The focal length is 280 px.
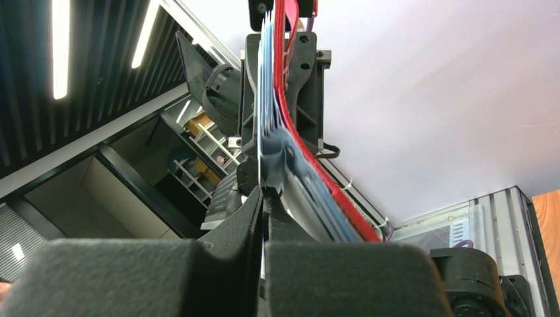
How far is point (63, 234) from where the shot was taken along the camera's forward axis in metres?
3.184

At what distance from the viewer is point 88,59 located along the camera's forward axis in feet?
8.830

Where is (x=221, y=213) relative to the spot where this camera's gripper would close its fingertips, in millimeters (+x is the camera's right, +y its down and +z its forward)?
(-126, 114, 520)

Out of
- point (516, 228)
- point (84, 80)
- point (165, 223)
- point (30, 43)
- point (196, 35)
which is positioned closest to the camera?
point (516, 228)

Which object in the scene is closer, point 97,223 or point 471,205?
point 471,205

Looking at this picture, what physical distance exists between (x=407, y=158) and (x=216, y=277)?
0.656m

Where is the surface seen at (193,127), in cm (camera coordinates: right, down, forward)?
(-130.3, -46.2, 442.4)

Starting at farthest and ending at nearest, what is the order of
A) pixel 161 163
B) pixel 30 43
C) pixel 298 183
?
pixel 161 163
pixel 30 43
pixel 298 183

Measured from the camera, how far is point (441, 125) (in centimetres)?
55.7

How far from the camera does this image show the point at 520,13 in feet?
1.367

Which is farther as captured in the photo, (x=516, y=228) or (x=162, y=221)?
(x=162, y=221)

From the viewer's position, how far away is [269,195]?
0.418 ft

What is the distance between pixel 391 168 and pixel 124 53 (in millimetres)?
3277

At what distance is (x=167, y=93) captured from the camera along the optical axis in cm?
452.9

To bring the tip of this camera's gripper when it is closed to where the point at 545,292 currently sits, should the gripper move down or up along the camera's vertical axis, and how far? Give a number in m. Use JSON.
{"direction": "down", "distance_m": 0.165}

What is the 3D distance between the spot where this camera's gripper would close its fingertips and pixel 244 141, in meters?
0.086

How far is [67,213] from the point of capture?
3.884 m

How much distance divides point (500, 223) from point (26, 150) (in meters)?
3.982

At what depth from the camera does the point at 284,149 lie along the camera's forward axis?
0.116 meters

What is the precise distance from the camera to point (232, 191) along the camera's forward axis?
0.582 meters

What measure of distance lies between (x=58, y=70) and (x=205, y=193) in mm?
2602

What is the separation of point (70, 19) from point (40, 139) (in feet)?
5.428

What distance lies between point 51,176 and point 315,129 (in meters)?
4.085

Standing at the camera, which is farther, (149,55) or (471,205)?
(149,55)

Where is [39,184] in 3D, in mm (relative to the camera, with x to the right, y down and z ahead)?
(-2719, 317, 3208)

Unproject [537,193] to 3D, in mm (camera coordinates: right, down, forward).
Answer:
(496, 71, 537)

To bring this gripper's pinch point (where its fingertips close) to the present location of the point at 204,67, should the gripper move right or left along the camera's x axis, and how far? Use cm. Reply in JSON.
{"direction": "left", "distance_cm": 14.2}
